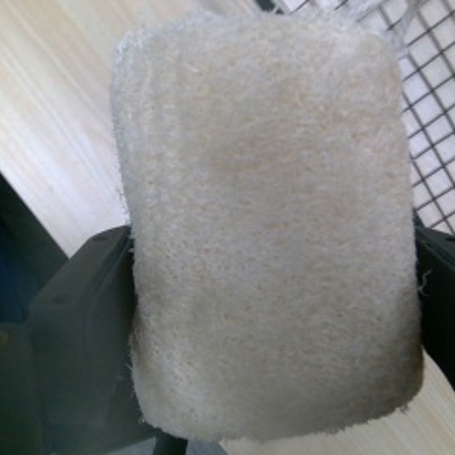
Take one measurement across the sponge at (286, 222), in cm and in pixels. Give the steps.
Actual size: about 5.3 cm
Opposite edges: (133, 235), (413, 213)
Apparent size = sqrt((413 - 133)^2 + (235 - 213)^2) = 281 px
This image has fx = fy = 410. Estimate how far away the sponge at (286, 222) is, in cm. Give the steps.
Depth = focal length * actual size / apparent size = 410 * 5.3 / 281 = 7.7 cm
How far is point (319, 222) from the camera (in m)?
0.072
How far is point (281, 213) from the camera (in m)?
0.072
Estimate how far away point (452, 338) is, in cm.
7.9
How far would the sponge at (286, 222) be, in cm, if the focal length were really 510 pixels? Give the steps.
Depth = focal length * actual size / apparent size = 510 * 5.3 / 281 = 9.6 cm
